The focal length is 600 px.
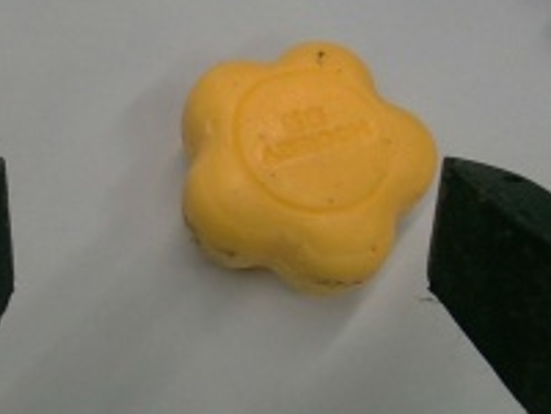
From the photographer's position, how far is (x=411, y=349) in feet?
0.545

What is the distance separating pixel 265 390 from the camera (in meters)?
0.154

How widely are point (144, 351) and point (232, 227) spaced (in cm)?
4.3

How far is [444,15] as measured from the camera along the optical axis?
0.209m

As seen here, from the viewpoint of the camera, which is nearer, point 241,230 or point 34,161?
point 241,230

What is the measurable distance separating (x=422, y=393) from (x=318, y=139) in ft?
0.229

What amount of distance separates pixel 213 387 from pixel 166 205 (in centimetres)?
4.9

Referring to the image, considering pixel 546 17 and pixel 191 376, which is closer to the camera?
pixel 191 376

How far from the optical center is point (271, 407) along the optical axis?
0.153m

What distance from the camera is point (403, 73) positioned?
0.197 m

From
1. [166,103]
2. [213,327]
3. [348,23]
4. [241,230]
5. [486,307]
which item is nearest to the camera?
[486,307]

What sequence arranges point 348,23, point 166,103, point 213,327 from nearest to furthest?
1. point 213,327
2. point 166,103
3. point 348,23

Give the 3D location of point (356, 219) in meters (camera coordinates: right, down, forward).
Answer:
(0.017, 0.002, 0.139)

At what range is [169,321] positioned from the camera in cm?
15.5

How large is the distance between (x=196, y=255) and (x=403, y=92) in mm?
84

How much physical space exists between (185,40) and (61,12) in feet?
0.137

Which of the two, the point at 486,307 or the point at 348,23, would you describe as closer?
the point at 486,307

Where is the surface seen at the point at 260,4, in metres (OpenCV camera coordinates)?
(-0.005, -0.067, 0.197)

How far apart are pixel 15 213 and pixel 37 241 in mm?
10

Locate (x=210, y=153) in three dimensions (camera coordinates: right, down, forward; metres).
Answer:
(-0.015, -0.013, 0.139)

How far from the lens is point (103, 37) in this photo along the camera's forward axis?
7.13 inches

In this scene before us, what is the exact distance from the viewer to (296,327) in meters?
0.162

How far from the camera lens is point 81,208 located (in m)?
0.160
